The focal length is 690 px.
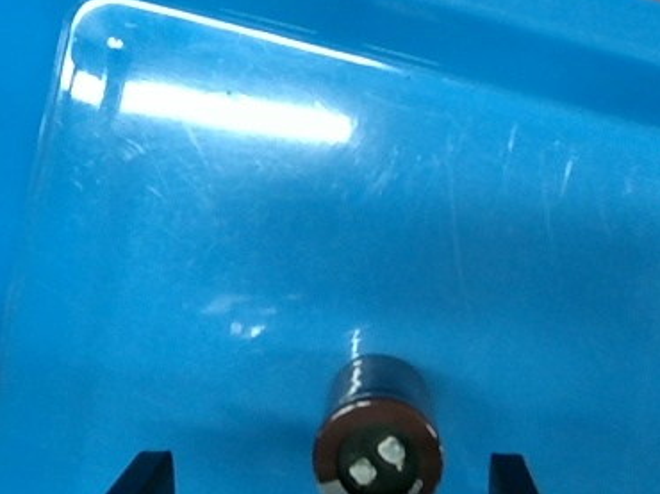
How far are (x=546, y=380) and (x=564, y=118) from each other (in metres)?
0.074

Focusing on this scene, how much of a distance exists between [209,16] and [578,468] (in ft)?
0.540

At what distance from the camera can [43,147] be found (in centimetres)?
19.6

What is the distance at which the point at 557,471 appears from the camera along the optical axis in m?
0.197

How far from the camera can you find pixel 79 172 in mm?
197

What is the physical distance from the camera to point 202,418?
0.202 m

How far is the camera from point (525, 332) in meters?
0.193

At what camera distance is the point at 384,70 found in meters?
0.188

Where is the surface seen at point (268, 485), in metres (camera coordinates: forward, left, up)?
(0.203, 0.018, -0.070)

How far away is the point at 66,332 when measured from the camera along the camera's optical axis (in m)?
0.202

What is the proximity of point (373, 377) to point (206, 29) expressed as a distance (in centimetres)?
10.4

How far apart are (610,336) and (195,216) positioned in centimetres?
12.2

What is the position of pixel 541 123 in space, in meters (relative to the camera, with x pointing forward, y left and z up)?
(0.187, -0.058, 0.034)

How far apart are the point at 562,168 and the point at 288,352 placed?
0.093 m

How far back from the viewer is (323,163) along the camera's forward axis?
0.631 feet

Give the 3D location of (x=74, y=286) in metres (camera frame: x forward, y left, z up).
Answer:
(0.200, 0.072, -0.011)

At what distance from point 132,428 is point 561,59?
155 mm

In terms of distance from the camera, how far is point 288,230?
195 millimetres
